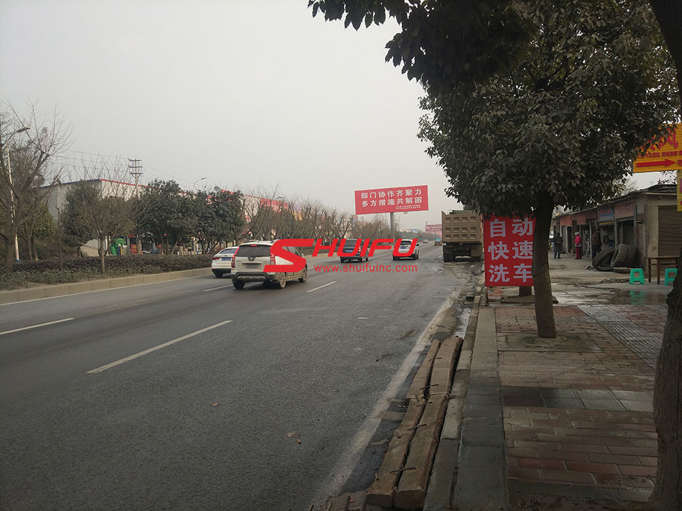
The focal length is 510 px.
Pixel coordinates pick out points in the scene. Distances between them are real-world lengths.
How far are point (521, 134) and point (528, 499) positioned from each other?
15.4 ft

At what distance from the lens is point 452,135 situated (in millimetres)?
7443

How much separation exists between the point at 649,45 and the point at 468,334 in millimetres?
4702

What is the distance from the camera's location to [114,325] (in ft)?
32.4

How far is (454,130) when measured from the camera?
7.36 m

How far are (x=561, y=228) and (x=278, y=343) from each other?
39.5 meters

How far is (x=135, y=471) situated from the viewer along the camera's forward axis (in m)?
3.69

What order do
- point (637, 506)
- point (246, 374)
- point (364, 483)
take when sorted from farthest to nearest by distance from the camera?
point (246, 374) → point (364, 483) → point (637, 506)

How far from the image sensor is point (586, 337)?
294 inches

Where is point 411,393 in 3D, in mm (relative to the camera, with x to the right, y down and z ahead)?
(742, 1455, 5332)

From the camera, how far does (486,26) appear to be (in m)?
4.51

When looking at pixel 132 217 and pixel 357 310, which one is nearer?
pixel 357 310

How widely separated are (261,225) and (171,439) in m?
36.5

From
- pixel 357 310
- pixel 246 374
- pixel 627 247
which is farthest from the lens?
pixel 627 247

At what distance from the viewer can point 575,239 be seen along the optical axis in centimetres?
2962

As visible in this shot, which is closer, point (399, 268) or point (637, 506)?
point (637, 506)

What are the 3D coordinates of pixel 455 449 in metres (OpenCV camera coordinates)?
(0.85, 1.45, 3.78)

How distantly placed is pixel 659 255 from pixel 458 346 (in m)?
14.6

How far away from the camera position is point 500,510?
2911 mm

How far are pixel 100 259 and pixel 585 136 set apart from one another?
21.5 metres

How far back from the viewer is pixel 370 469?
376 centimetres

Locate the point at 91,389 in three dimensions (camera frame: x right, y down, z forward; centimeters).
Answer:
(-278, 149, 564)

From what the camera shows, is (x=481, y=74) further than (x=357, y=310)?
No
